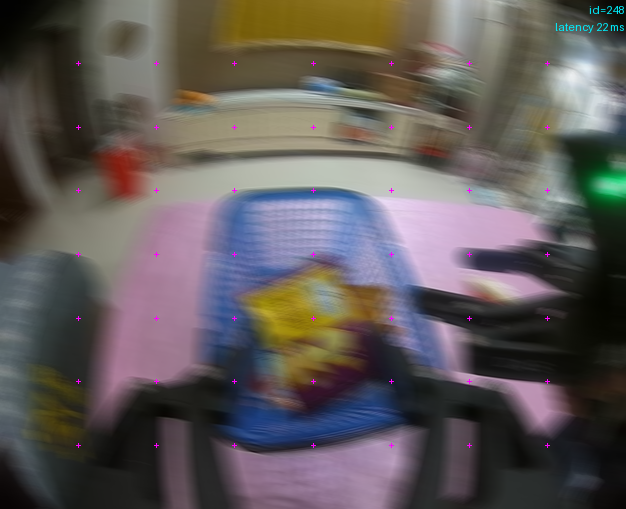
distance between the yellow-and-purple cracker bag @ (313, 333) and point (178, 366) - 24.4 centimetres
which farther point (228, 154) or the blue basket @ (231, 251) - point (228, 154)
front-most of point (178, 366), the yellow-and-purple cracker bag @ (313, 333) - the yellow-and-purple cracker bag @ (313, 333)
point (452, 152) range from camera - 156.1 centimetres
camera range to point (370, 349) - 11.1 centimetres
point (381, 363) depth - 9.4 centimetres
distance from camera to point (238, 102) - 114.6 centimetres
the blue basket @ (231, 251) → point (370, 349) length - 18.7 centimetres
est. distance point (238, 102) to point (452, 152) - 161.6 centimetres
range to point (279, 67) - 126.9 centimetres
